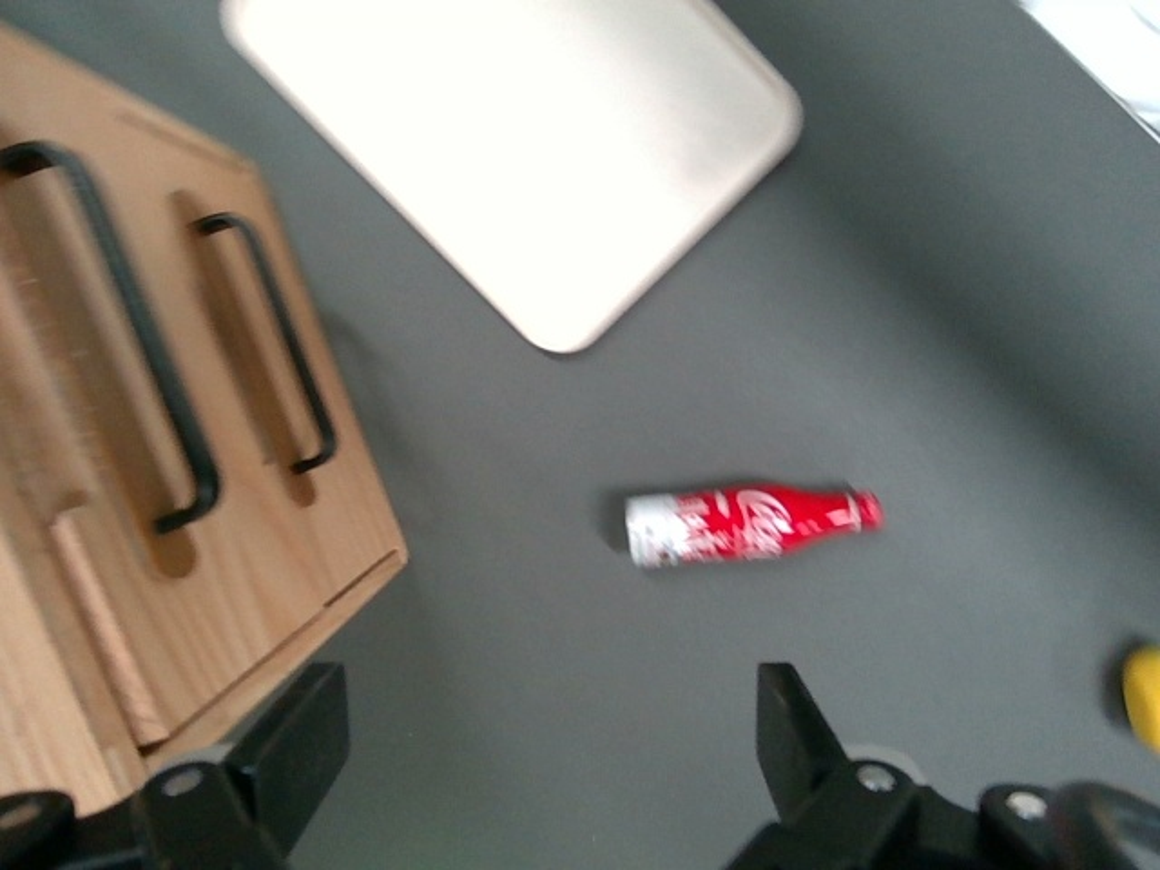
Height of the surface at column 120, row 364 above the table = 26.2 centimetres
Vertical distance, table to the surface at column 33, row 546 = 33.6 centimetres
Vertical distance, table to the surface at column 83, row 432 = 29.7 centimetres
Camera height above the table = 56.1 centimetres
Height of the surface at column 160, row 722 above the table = 32.1 centimetres
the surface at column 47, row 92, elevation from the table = 22.1 centimetres
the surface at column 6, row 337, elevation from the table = 31.0 centimetres
